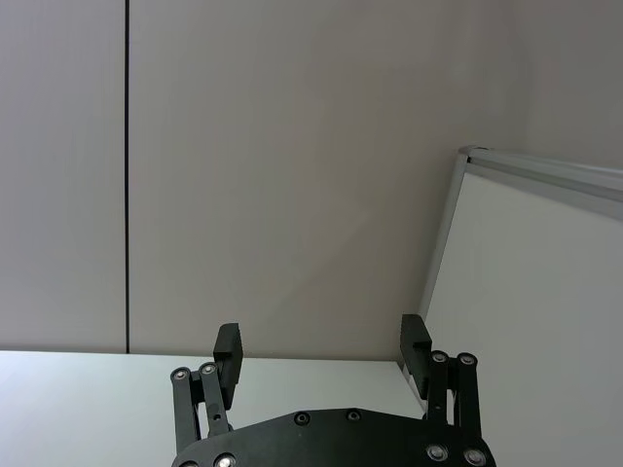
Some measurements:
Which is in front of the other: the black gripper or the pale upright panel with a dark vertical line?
The black gripper

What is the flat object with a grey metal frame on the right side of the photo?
A whiteboard

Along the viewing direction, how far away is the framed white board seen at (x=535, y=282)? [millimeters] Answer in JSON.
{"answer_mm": 363}

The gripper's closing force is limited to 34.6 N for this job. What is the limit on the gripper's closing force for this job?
The closing force is limited to 34.6 N.

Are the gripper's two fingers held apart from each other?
Yes, they are apart

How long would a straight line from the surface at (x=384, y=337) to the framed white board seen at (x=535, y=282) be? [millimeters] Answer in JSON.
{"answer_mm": 298}

